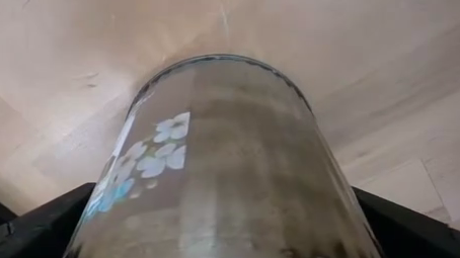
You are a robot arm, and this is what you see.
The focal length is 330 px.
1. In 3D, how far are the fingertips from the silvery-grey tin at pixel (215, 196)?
approximately 4.3cm
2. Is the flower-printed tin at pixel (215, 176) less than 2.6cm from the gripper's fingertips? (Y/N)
N
